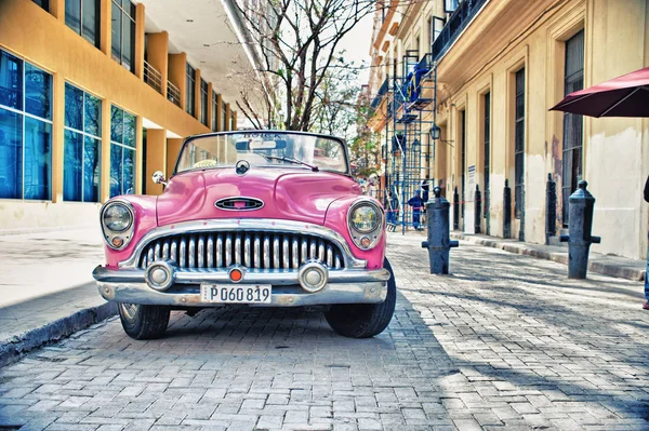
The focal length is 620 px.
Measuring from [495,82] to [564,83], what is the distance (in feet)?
14.0

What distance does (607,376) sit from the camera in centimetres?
363

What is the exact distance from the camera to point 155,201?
14.2ft

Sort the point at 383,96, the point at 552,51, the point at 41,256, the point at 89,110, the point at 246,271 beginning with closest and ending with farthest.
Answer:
1. the point at 246,271
2. the point at 41,256
3. the point at 552,51
4. the point at 89,110
5. the point at 383,96

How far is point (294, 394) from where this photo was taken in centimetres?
322

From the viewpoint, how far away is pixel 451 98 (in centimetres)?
2288

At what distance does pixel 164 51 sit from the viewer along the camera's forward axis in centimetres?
2408

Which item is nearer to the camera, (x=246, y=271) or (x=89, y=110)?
(x=246, y=271)

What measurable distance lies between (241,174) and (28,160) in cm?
1040

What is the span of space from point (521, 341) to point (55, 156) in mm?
12601

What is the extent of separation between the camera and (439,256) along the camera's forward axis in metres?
8.71

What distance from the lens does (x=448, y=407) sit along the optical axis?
304 cm

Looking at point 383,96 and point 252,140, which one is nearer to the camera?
point 252,140

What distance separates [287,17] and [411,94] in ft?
28.2

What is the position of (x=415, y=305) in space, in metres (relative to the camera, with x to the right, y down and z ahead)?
(0.90, 0.88, 6.11)

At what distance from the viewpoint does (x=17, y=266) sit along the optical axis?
7.64m

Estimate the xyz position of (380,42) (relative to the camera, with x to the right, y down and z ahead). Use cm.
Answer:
(356, -1106, 3969)

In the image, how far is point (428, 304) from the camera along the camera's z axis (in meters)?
6.18

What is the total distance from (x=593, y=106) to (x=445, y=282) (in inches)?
107

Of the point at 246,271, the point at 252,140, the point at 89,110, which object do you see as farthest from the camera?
the point at 89,110

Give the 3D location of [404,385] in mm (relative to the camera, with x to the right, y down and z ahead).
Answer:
(438, 935, 3420)

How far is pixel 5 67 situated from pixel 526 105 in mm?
11567

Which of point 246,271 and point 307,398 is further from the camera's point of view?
point 246,271
